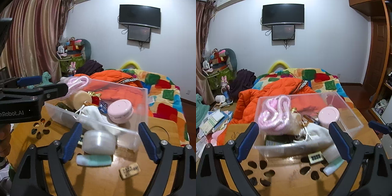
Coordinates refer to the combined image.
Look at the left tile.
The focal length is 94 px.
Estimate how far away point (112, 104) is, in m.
0.24
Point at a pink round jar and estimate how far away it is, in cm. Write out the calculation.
Position in the image: (121, 111)
Endpoints: (109, 117), (132, 106)
Size in the image = sqrt((132 - 109)^2 + (117 - 106)^2) = 25 px
Actual size: about 5.9 cm
Distance from the camera = focal length * actual size / size in the image = 94 * 5.9 / 25 = 22.2 cm
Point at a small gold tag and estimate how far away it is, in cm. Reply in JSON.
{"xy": [130, 171], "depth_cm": 14.0}
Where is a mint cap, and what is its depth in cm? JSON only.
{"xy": [94, 160], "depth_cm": 15.4}
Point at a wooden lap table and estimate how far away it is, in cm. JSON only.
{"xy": [96, 178], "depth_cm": 13.4}
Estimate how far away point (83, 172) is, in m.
0.14
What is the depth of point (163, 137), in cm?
21.3
